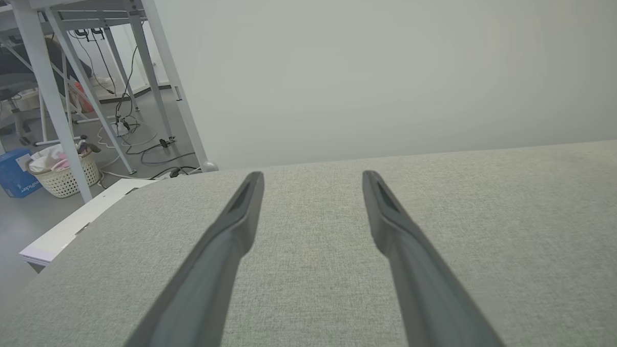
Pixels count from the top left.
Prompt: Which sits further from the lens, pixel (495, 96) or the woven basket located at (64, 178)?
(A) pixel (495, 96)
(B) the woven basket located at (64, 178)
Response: B

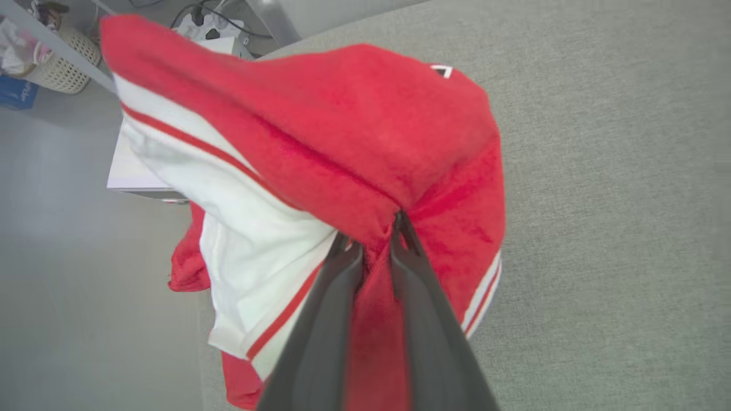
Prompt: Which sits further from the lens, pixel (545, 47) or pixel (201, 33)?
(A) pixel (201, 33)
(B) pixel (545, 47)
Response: A

